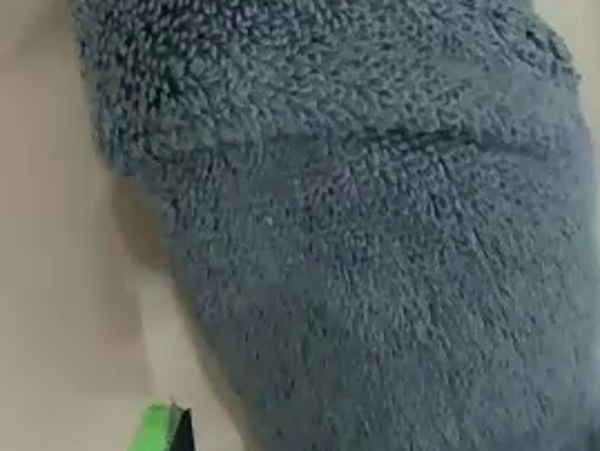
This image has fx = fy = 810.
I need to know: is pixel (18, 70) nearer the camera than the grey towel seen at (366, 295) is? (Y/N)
N
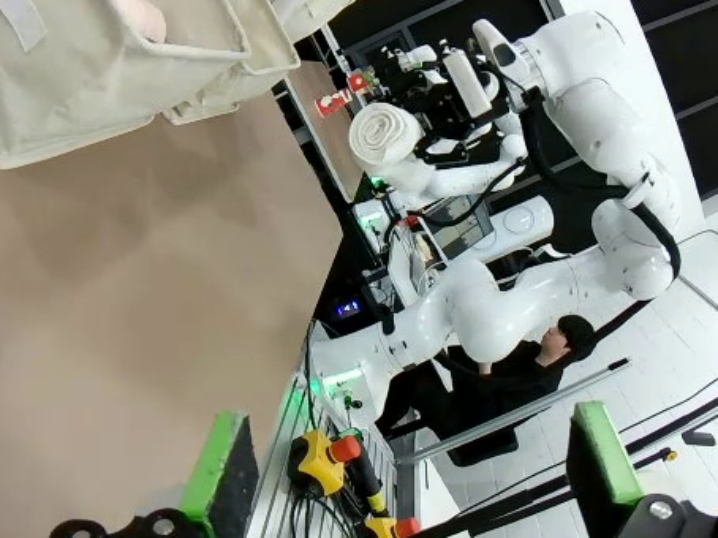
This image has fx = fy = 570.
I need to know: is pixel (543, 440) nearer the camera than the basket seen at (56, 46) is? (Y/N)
N
